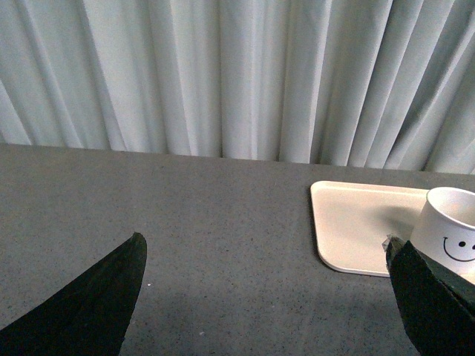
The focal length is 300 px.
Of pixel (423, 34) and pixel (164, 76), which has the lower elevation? pixel (164, 76)
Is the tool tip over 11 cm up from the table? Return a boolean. true
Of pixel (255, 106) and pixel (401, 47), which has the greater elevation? pixel (401, 47)
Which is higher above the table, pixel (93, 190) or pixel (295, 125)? pixel (295, 125)
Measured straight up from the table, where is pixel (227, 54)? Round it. 23 cm
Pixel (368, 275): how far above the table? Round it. 0 cm
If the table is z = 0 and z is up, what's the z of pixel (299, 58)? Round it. 23 cm
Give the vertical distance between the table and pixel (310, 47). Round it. 25 cm
